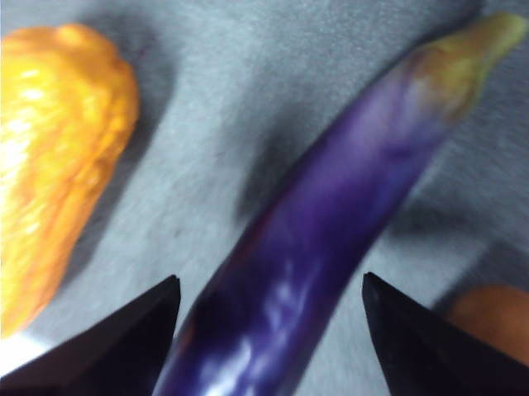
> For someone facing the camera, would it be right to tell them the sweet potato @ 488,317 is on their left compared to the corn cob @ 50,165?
yes
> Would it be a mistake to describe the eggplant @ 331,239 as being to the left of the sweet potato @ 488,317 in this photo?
no
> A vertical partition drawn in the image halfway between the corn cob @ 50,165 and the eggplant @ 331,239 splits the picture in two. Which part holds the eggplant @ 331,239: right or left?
right
